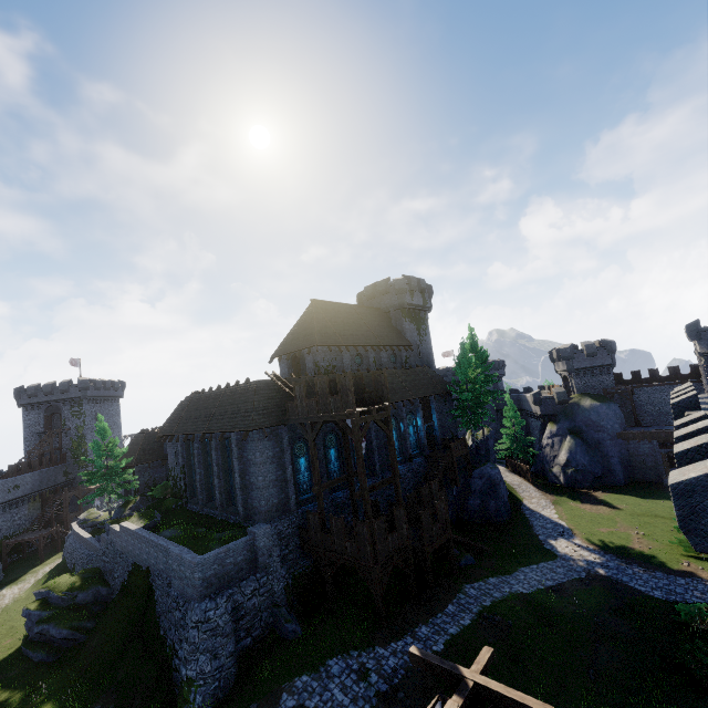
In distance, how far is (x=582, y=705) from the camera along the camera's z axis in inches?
616

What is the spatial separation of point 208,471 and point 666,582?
32.7 meters

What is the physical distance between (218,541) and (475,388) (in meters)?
27.9

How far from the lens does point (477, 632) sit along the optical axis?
722 inches

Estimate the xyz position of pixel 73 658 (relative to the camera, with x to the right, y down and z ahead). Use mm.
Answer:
(-18493, 20098, 23344)

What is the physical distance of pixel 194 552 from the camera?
19.4 metres

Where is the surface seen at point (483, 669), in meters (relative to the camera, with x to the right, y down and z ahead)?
(3.37, 8.18, 9.17)

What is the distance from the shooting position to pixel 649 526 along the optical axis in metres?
31.5

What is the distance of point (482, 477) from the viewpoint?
3553 centimetres

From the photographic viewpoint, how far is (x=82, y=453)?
57.6 metres

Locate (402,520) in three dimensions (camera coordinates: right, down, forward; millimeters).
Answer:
(2819, 9752, 20734)

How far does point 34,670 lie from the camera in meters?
23.5

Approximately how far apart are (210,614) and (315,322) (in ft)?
75.8

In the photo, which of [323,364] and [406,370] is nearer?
[323,364]

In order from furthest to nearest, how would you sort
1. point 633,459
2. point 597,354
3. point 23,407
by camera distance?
point 23,407, point 597,354, point 633,459

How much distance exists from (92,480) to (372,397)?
26.5 m

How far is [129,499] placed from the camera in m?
33.5

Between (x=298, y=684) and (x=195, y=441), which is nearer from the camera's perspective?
(x=298, y=684)

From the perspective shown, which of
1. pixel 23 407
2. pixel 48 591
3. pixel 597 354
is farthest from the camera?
pixel 23 407

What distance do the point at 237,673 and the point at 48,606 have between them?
64.5ft

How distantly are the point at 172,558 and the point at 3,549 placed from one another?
3980 cm

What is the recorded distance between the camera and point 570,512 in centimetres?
3656

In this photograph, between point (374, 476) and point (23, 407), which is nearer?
point (374, 476)
